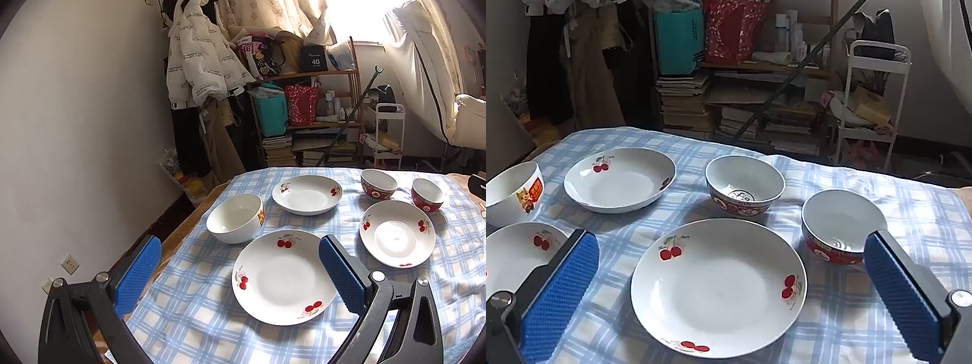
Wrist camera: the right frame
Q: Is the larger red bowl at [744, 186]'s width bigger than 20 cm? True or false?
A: False.
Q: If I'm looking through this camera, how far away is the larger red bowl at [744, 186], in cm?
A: 48.1 cm.
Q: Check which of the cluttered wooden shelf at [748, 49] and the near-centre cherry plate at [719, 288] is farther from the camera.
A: The cluttered wooden shelf lies farther out.
